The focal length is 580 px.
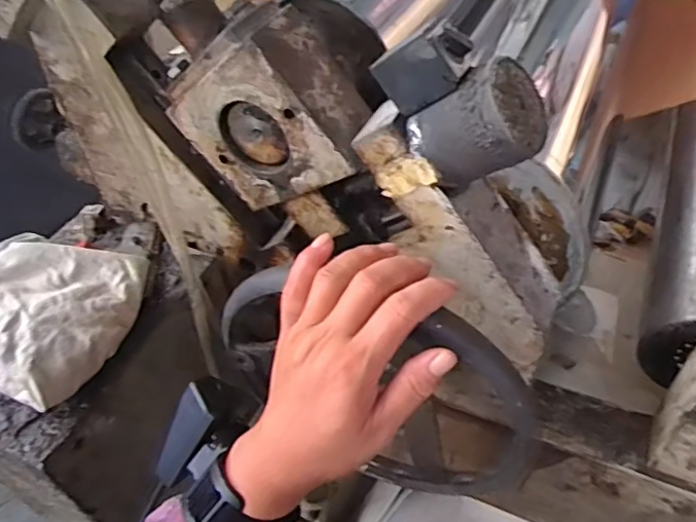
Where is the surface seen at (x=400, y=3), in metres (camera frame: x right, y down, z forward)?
(0.045, -0.223, 0.501)

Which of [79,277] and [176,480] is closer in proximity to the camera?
[176,480]

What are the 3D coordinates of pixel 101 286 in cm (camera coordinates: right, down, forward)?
(-17.6, 1.8, 41.8)

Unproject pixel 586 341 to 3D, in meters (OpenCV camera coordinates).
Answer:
(0.694, 0.234, 1.678)

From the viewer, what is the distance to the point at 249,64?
0.352 m

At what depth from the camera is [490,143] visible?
31.3 cm

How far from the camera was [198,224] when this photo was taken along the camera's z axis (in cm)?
48.6

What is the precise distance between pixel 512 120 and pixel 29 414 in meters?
0.359

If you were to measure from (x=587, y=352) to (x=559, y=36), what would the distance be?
1242mm

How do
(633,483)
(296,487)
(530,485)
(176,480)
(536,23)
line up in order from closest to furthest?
(296,487)
(176,480)
(633,483)
(530,485)
(536,23)

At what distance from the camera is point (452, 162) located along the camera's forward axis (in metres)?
0.335

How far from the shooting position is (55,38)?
0.411 metres

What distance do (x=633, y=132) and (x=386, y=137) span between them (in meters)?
1.869

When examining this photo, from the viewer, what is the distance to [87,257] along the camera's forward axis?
1.394ft

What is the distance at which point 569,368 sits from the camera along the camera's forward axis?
1.671m

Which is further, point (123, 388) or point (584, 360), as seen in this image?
point (584, 360)

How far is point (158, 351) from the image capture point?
444mm

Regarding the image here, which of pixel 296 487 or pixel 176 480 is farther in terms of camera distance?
pixel 176 480

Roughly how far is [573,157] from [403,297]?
0.302 metres

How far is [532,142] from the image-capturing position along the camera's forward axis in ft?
1.047

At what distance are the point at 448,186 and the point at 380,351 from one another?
115 mm

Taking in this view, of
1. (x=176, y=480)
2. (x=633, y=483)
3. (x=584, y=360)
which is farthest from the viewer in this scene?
(x=584, y=360)

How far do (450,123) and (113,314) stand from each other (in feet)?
0.852
